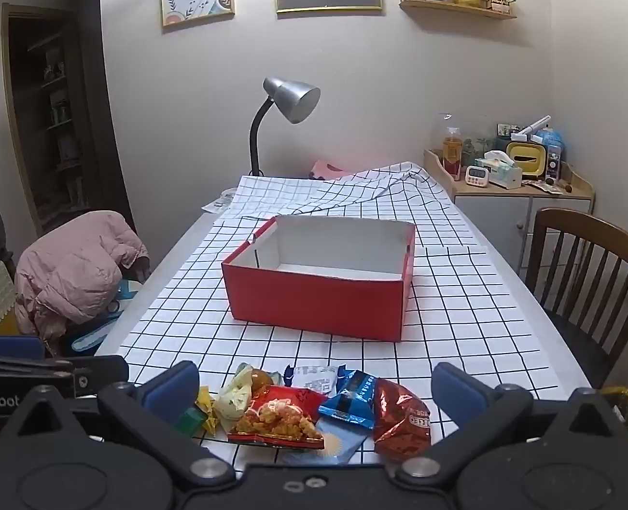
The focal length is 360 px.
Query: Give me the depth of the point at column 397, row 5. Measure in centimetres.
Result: Roughly 109.9 centimetres.
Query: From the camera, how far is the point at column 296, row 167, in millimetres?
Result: Roughly 1400 millimetres.
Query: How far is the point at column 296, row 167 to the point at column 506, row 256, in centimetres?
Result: Roughly 86.6 centimetres.
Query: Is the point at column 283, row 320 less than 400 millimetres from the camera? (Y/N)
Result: N.
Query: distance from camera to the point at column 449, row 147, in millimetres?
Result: Roughly 1140 millimetres.
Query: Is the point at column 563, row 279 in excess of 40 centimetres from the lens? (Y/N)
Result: Y.
